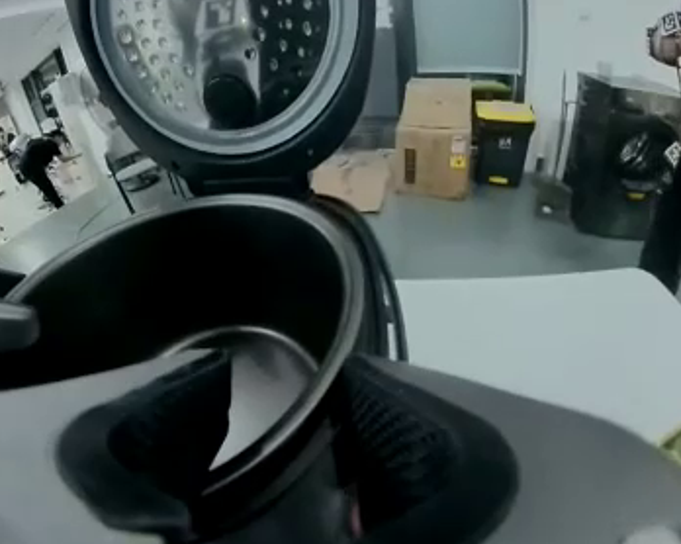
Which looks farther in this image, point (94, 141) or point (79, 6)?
point (94, 141)

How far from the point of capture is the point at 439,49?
195.6cm

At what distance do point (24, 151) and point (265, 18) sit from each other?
4.81 m

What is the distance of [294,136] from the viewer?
0.681 ft

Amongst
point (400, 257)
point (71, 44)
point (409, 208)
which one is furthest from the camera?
point (71, 44)

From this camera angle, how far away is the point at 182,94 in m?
0.20

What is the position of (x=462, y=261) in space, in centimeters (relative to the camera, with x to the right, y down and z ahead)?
(64.7, -4.3, 156.0)

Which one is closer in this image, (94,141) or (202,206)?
(202,206)

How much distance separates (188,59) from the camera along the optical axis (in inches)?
6.88

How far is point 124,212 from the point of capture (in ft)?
7.66

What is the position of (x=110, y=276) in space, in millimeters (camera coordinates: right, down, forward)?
(-144, 9, 154)

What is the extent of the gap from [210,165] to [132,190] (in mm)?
3309

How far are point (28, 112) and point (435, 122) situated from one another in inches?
320.13

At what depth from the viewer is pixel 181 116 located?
21.1cm

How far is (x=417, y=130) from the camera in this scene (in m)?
1.73

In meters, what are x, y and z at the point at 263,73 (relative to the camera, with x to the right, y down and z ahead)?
(-0.054, -0.147, 0.182)

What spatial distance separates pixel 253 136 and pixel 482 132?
202.9 cm

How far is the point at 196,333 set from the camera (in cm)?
18.6

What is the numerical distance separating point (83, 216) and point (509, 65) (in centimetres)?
436.3

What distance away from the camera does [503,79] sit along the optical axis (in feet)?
6.71

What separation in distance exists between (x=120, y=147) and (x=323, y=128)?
2.60m

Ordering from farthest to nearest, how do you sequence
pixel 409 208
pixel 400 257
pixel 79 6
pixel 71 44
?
pixel 71 44, pixel 409 208, pixel 400 257, pixel 79 6
